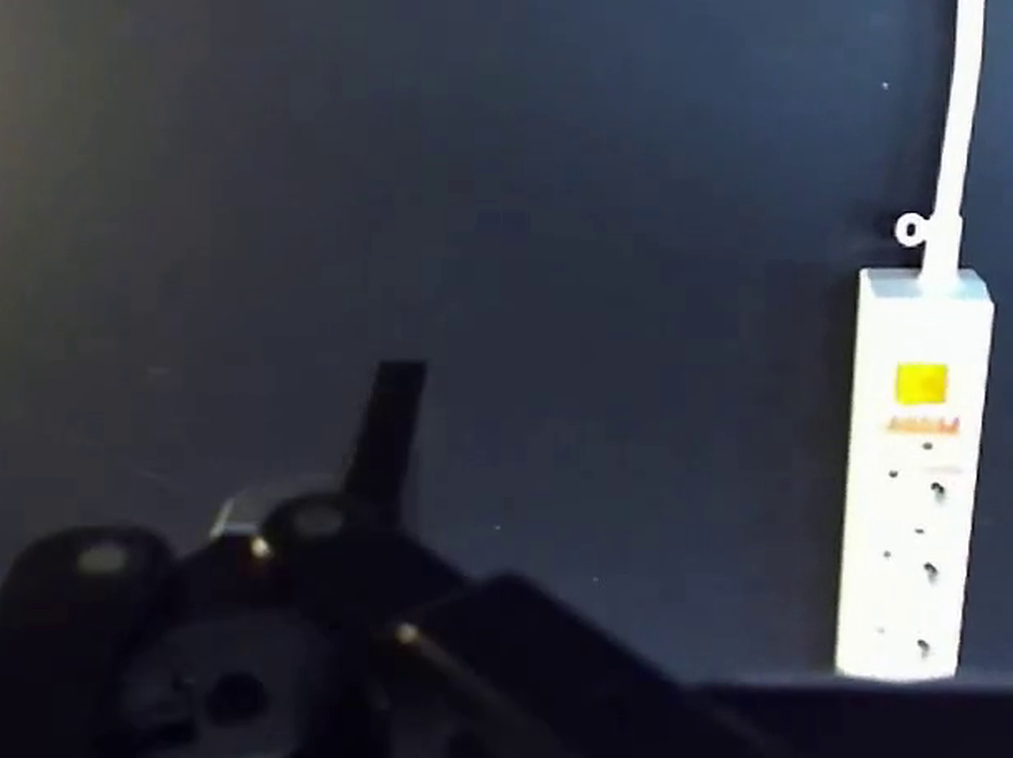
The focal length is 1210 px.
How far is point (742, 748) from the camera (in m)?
0.077
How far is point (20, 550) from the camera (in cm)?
66.3
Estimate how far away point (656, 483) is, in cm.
58.7
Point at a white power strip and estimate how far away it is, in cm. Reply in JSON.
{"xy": [919, 377], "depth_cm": 50.8}
